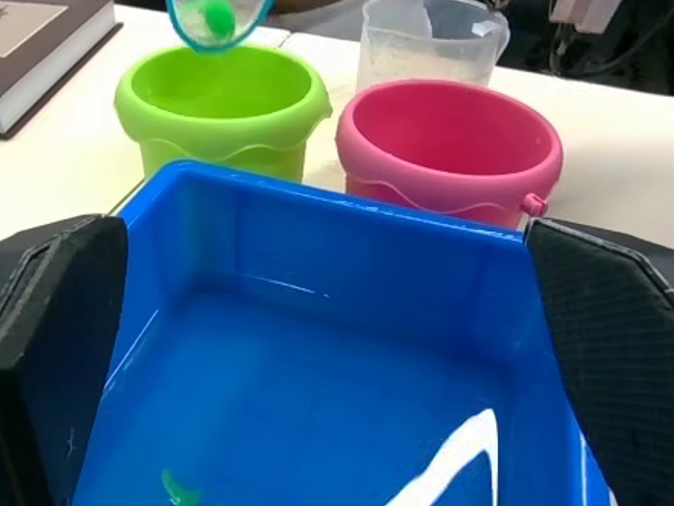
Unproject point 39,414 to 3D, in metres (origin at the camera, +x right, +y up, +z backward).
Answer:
(-0.031, -0.017, -0.059)

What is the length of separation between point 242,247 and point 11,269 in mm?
219

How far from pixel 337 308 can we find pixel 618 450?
0.218 m

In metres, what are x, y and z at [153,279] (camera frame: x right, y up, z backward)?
(-0.083, -0.012, -0.267)

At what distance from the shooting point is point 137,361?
26.7 centimetres

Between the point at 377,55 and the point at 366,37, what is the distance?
1.3 cm

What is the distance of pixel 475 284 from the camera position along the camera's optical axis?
0.262m

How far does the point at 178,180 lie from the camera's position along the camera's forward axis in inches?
10.50

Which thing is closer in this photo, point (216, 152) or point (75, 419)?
point (75, 419)

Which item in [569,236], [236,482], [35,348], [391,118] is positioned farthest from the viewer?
[391,118]

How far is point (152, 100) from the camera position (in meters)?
0.330

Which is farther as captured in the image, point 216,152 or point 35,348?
point 216,152

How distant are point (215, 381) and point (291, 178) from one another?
114 mm

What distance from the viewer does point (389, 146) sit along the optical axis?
0.346m

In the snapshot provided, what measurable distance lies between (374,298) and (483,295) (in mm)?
49

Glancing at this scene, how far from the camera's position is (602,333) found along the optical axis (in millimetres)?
78

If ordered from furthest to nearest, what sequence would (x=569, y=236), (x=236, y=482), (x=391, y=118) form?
(x=391, y=118) > (x=236, y=482) > (x=569, y=236)

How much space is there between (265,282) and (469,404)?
10.9 cm

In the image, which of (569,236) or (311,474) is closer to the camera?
(569,236)

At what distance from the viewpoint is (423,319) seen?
27.9 centimetres

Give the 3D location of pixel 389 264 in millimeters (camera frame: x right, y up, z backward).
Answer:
(23, -5, -269)

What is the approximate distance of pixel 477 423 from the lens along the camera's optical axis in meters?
0.255

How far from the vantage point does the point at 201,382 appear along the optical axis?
26.2cm
